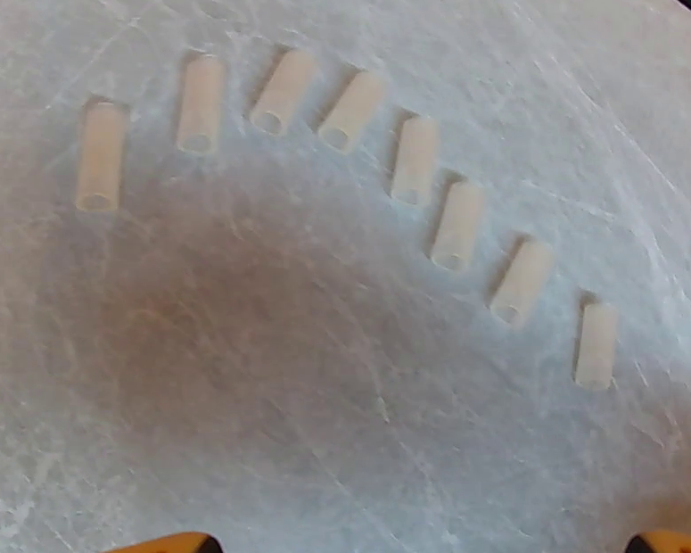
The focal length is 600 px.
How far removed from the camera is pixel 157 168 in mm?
207

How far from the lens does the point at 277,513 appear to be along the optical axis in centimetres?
18.4

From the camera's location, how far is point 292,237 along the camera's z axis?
0.216 meters

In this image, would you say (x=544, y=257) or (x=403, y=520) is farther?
(x=544, y=257)

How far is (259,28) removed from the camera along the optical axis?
0.241 m

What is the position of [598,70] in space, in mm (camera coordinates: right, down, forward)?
(148, -122, 317)

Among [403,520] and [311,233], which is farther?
[311,233]

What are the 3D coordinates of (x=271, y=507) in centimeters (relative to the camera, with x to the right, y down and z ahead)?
(-2.5, 7.5, 18.3)

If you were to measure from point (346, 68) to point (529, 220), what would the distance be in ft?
0.346

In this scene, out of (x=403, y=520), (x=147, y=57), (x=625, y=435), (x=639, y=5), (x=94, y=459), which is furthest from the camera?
(x=639, y=5)

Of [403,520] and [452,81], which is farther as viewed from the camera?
[452,81]

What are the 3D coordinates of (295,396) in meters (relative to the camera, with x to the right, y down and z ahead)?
(-0.017, 0.040, 0.199)

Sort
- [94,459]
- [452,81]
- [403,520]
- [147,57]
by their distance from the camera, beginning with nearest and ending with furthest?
[94,459]
[403,520]
[147,57]
[452,81]

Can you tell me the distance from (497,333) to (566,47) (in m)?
0.187

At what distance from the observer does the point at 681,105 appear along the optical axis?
341mm

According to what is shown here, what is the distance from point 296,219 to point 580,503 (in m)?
0.162

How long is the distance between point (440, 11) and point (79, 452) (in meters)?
0.260

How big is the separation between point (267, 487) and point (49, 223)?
115mm

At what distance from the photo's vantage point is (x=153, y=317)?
190mm

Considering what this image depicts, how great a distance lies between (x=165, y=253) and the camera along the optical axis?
0.198 meters

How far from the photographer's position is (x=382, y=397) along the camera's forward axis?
20.9cm

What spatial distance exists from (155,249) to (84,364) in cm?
4.7

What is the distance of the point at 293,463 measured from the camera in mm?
191
